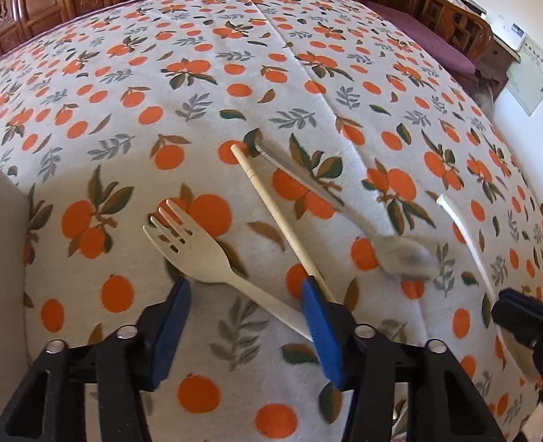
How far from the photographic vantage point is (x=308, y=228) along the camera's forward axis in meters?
0.15

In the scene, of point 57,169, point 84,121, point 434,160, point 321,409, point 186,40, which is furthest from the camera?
point 186,40

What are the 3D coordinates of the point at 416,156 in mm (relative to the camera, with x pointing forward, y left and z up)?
(190, -124, 54)

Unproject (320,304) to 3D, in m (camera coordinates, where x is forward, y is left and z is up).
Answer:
(0.099, -0.020, -0.033)

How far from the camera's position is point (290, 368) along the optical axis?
0.11 metres

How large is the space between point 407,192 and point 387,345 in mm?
132

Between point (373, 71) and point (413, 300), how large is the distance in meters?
0.25

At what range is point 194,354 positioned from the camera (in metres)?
0.11

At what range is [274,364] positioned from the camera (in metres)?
0.11

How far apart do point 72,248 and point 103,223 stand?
1.05 inches

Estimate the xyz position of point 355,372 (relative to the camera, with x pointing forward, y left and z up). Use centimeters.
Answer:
(6.6, -2.7, -4.6)

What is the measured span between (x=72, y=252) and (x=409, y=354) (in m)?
0.18

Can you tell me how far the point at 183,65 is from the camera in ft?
0.69

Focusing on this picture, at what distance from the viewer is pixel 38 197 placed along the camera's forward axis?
0.431 feet

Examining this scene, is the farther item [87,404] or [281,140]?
[281,140]

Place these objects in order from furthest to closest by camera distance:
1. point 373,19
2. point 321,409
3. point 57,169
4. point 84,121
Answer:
point 373,19
point 84,121
point 57,169
point 321,409

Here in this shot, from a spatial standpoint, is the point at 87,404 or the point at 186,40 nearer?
the point at 87,404

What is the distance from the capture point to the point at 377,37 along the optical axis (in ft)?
1.03

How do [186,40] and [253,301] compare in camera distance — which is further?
[186,40]

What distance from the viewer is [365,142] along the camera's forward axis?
0.613 feet

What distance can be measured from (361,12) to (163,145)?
520mm

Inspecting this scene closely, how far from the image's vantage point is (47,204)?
0.13 m

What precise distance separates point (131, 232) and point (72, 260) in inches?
1.73
